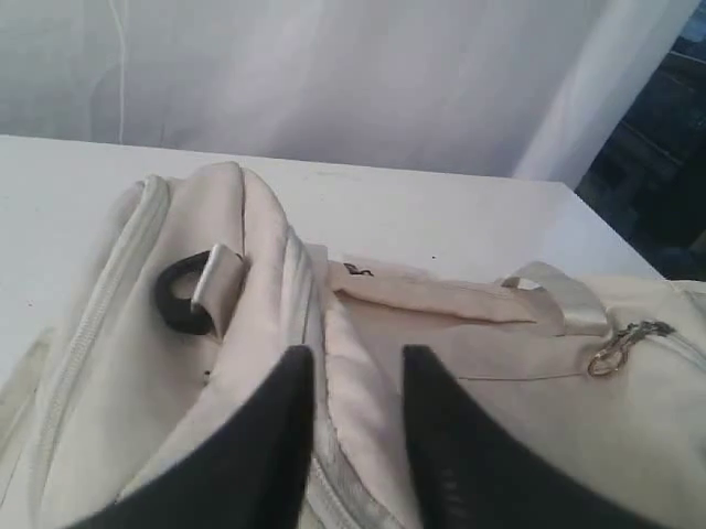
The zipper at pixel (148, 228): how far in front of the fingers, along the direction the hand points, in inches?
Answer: 6.4 in.
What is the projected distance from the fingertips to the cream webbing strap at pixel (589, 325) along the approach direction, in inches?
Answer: 11.3 in.
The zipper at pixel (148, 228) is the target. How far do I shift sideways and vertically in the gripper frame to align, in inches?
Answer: Left by 4.2 in; down by 0.8 in.
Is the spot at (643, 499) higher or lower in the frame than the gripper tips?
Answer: Lower.
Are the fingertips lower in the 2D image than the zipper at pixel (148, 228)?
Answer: Yes.
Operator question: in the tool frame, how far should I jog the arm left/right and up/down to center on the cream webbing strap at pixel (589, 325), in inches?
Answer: Right by 7.5 in; down by 5.8 in.
